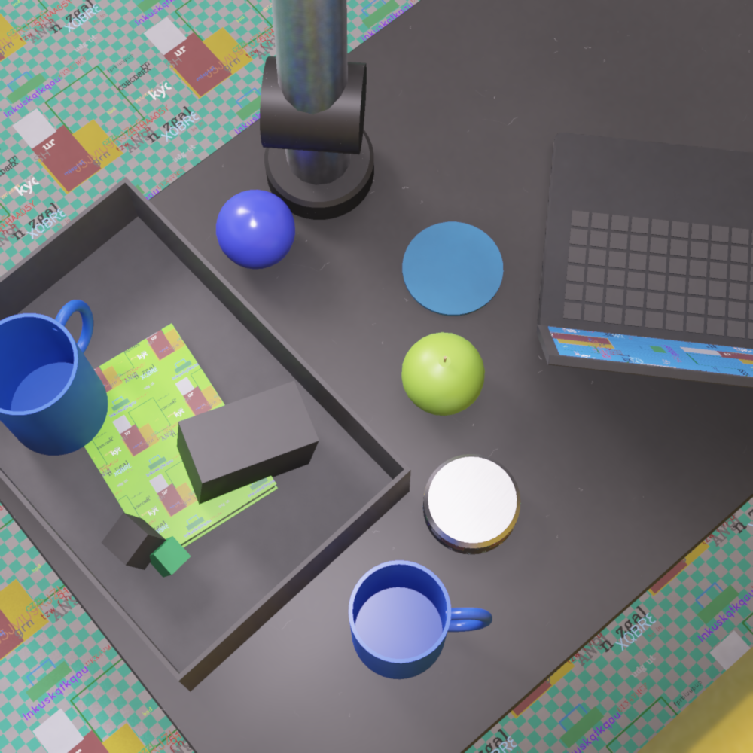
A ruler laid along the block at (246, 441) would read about 0.12 meters.
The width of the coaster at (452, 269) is 0.09 meters.
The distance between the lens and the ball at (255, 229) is 1.29 meters.
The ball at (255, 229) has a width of 0.07 meters.
